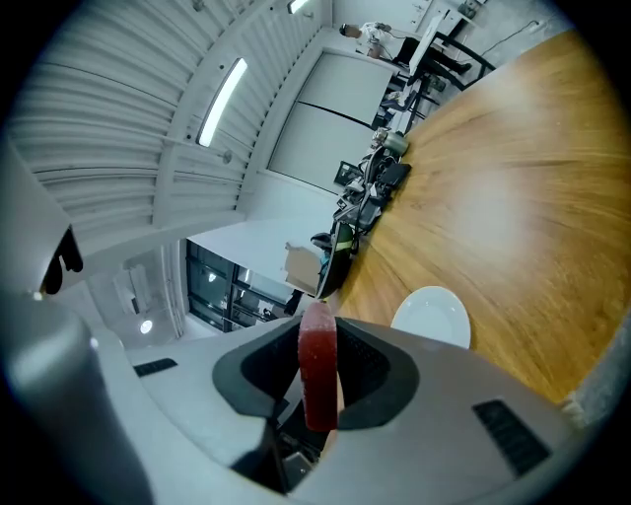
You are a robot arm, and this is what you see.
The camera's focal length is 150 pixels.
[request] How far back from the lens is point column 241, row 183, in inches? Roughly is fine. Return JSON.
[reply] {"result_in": 115}
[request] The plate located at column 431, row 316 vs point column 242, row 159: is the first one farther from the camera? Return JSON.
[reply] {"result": false}
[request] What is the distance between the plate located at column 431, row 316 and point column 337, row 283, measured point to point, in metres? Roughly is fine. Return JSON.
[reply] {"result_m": 0.54}
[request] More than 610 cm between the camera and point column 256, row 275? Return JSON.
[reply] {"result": false}
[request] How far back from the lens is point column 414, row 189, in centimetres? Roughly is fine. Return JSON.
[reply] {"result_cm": 36}
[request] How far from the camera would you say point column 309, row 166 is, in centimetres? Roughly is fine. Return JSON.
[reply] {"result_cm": 294}
